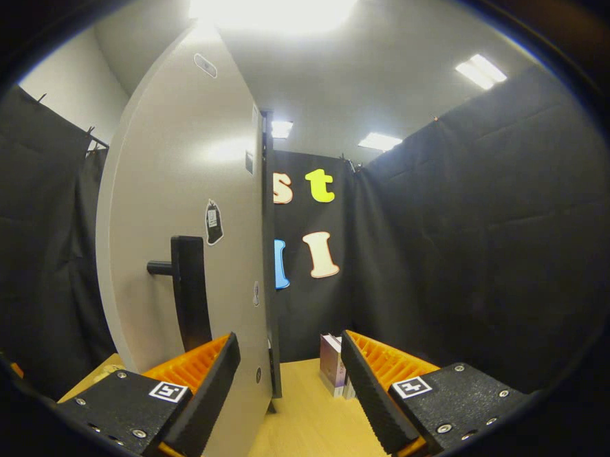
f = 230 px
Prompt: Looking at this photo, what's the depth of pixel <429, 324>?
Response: 73.1cm

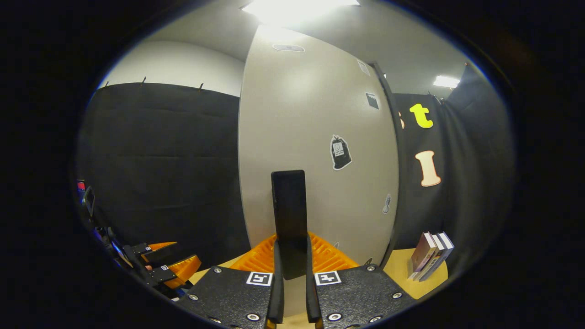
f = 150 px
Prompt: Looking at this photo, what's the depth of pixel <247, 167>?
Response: 12.4cm

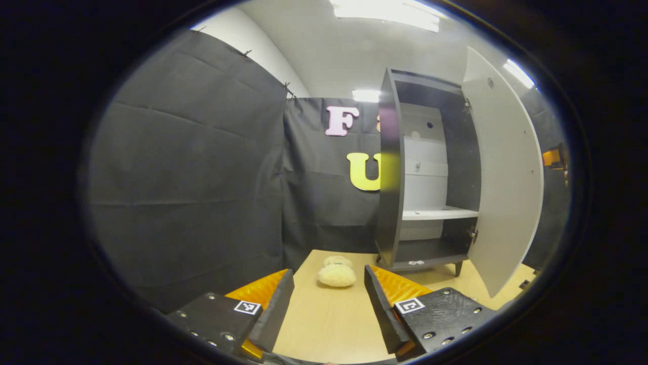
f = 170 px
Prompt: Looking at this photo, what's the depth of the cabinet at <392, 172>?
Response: 60.1cm

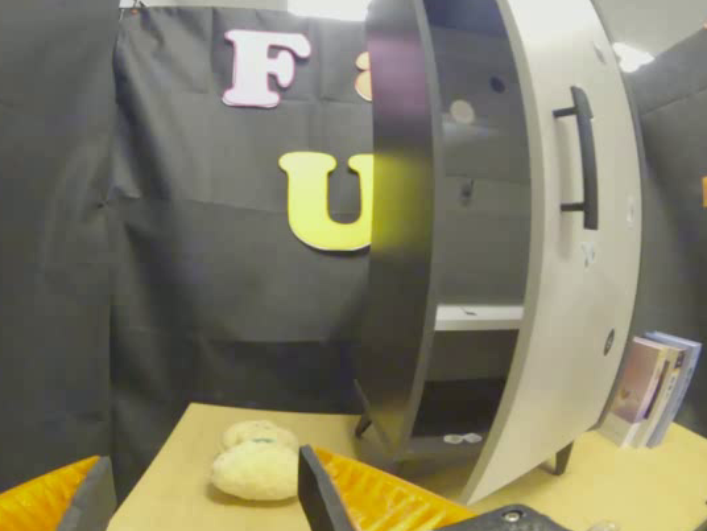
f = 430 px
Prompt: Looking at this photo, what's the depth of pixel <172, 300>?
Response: 110.0cm

